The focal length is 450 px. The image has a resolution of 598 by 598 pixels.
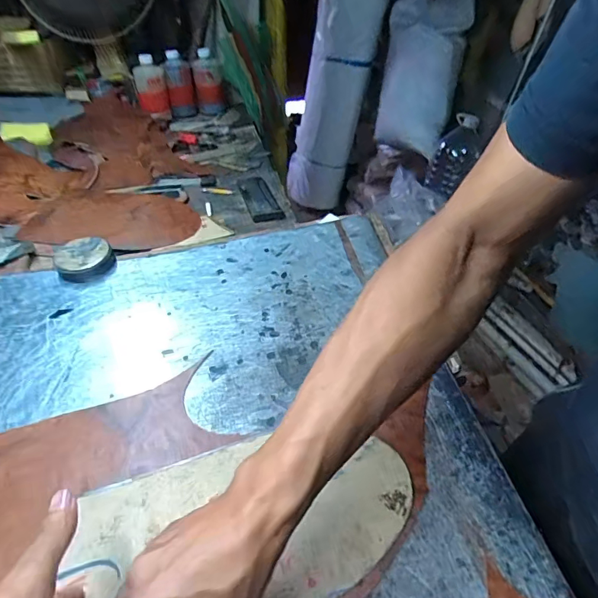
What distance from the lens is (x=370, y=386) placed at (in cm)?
29.5

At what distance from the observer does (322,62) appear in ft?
6.680

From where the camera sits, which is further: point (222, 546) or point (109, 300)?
point (109, 300)

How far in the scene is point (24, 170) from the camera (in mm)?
915

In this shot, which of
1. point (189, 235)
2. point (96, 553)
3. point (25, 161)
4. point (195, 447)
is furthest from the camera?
point (25, 161)

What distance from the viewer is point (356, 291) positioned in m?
0.579

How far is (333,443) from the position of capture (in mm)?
286

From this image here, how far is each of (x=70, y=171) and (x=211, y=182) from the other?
33.4 centimetres

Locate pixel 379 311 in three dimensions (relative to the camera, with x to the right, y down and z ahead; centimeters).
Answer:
(5.6, 0.8, 31.0)

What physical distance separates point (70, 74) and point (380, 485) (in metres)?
1.260

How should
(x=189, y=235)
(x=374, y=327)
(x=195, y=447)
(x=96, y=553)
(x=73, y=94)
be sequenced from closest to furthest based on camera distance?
(x=374, y=327) → (x=96, y=553) → (x=195, y=447) → (x=189, y=235) → (x=73, y=94)

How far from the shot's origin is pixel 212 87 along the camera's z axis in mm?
1174

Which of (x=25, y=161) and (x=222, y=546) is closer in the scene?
(x=222, y=546)

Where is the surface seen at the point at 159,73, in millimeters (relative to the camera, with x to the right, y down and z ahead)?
(-338, -545, 1082)

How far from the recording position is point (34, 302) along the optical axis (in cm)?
59.6

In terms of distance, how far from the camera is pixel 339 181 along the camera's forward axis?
233.2cm

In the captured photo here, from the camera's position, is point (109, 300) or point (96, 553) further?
point (109, 300)

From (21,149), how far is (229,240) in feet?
2.127

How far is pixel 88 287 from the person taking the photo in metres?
0.614

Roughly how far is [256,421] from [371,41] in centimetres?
219.6

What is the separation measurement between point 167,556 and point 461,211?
28.7cm

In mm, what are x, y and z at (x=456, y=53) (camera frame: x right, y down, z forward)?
(632, -987, 1797)

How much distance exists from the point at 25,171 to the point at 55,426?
26.73 inches
